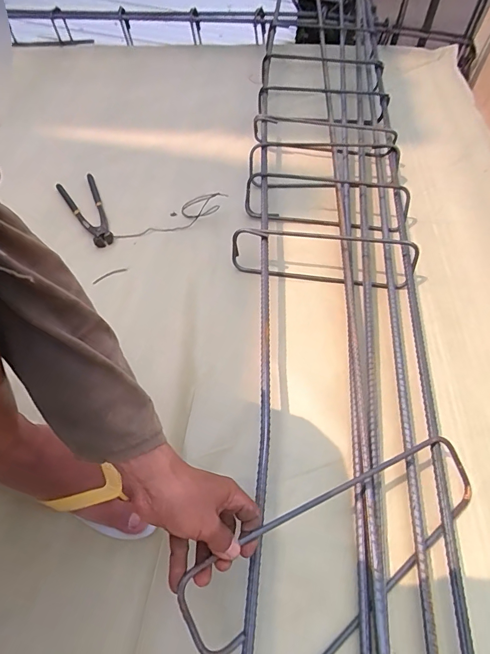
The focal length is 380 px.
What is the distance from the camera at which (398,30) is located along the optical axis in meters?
1.261

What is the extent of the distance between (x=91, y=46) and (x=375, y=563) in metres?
1.666

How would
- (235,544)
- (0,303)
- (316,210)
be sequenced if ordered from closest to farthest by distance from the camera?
(0,303) → (235,544) → (316,210)

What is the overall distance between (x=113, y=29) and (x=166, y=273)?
3.588 feet

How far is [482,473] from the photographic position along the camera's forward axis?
493 millimetres

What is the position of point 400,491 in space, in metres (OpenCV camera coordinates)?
(0.193, 0.205, 0.478)

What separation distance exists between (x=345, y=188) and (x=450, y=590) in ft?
2.205

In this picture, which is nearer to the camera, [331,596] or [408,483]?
[331,596]

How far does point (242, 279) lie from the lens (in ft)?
2.213

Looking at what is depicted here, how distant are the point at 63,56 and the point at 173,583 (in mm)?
1629

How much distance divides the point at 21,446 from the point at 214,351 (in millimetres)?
282

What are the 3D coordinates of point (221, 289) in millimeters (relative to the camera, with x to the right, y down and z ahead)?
(-41, -66, 667)

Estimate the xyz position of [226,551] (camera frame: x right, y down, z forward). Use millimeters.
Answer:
(-18, 213, 365)

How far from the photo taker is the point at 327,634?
0.399 m

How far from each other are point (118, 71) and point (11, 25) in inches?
16.36

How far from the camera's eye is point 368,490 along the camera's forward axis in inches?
17.53

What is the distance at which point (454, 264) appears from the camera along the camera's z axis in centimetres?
70.2

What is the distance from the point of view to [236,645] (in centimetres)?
36.1

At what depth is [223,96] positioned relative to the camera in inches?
45.21

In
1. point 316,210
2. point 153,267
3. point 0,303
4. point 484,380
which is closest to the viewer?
point 0,303

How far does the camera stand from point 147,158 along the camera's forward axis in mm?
903

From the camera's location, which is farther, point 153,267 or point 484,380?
point 153,267

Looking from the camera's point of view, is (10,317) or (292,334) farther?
(292,334)
